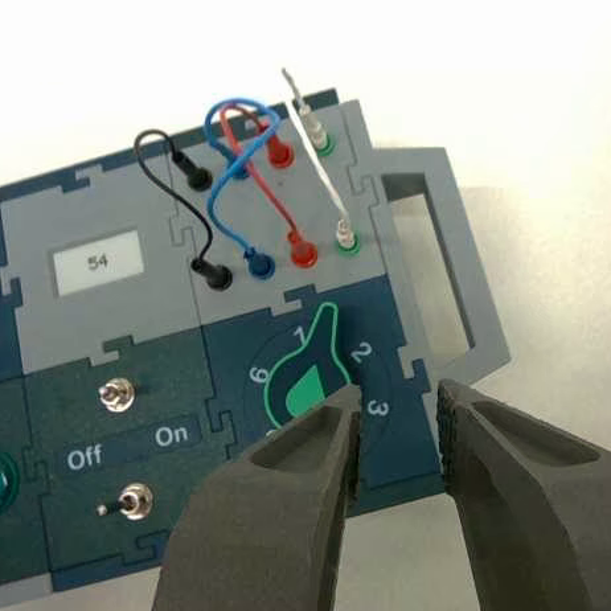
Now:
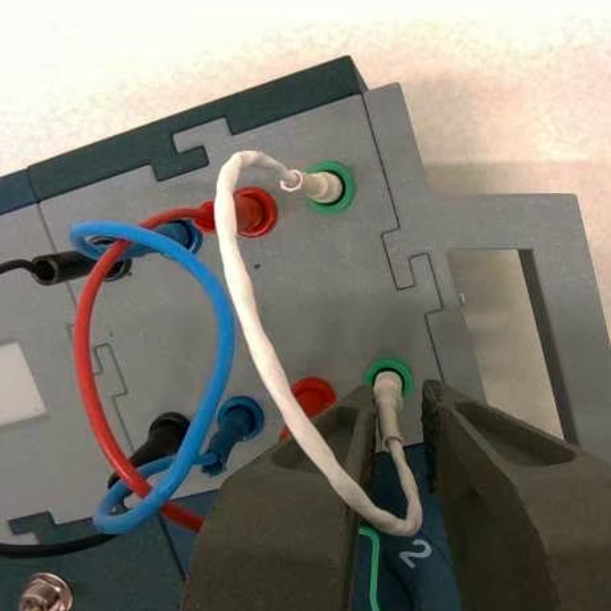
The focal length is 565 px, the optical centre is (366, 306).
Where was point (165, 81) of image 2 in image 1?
hidden
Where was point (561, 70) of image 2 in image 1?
[459, 139]
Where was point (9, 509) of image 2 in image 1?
[106, 335]
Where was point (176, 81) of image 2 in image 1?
hidden
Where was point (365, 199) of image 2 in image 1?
[339, 149]
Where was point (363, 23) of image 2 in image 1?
hidden
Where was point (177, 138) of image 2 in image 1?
[246, 123]
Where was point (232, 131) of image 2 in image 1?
[274, 120]
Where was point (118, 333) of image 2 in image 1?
[197, 221]
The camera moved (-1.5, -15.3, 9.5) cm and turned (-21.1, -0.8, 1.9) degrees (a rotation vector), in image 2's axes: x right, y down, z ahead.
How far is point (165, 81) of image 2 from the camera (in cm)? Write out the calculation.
Same point in image 1: hidden, so can't triangulate
Depth ≈ 23.6 cm
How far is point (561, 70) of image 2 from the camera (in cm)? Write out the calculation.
Same point in image 1: (459, 139)
Lens distortion: small
With the camera's turn undone = (459, 139) rotated by (21.1, 0.8, -1.9) degrees = (477, -134)
Parallax in y = -134 - 70 = -204 px
Pixels from centre = -134 - 306 = -440 px
Depth = (focal length × move down - pixels from centre × move ahead) / parallax = (565 × (-15.3) - (-440) × 9.5) / (-204) = (-8644.5 - (-4180)) / (-204) = -4464.5 / (-204) = 21.9 cm
